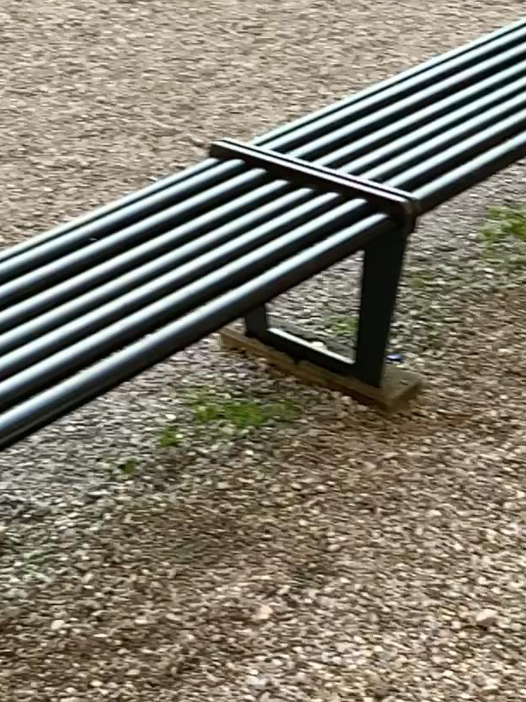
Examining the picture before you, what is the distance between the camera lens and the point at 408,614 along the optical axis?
2.34 m

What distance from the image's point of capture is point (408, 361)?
307cm

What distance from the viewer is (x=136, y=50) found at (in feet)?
16.1

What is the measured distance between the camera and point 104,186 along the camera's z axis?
409 cm

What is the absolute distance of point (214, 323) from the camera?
2.44 m

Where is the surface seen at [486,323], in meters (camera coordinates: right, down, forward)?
(0.53, -0.07, 3.23)

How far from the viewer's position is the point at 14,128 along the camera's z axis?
4.42 m

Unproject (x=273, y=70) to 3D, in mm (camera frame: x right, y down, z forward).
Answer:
(34, -976, 4736)

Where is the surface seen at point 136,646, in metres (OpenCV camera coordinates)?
(-0.21, 0.49, 2.30)

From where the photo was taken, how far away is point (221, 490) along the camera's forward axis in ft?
8.80

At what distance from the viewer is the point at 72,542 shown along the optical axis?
100 inches

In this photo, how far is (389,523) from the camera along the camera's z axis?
8.45ft
